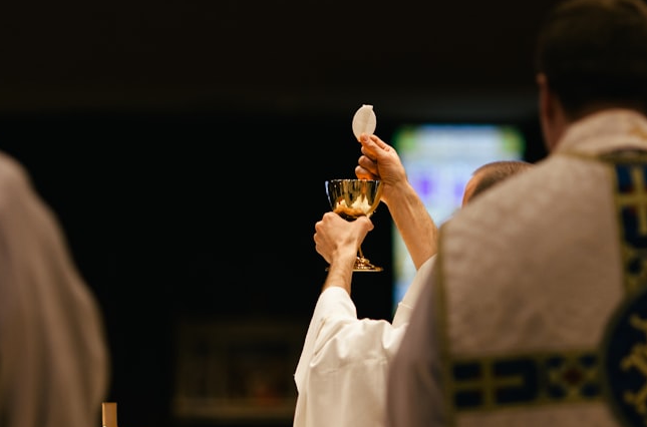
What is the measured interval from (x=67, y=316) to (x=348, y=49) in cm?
1145

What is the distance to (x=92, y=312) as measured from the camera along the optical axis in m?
3.97

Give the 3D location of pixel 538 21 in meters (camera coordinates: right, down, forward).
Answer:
(1.15, -1.03, 15.21)

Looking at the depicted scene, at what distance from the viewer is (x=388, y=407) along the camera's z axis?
14.1ft

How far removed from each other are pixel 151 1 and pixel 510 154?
3812 millimetres

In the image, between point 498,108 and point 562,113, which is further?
point 498,108

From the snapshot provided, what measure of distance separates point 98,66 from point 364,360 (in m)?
9.29

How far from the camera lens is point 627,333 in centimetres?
422

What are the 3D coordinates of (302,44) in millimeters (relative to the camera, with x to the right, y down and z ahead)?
(-113, -908, 15287)

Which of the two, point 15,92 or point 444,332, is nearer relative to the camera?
point 444,332

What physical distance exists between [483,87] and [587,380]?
11.6 m

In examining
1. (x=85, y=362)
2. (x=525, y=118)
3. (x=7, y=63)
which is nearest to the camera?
(x=85, y=362)

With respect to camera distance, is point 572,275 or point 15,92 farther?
point 15,92

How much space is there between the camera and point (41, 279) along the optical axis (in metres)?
3.82

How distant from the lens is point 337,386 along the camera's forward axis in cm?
606

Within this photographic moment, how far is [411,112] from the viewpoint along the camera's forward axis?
17482mm

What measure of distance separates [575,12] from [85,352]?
95 cm

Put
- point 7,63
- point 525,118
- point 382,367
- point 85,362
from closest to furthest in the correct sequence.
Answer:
point 85,362 → point 382,367 → point 7,63 → point 525,118

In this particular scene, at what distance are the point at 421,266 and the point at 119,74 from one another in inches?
355

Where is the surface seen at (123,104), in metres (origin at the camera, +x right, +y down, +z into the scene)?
(-1.15, -0.63, 16.45)

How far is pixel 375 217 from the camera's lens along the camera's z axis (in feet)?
58.8

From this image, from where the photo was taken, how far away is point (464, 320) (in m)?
4.18

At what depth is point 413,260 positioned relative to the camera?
6.45 m
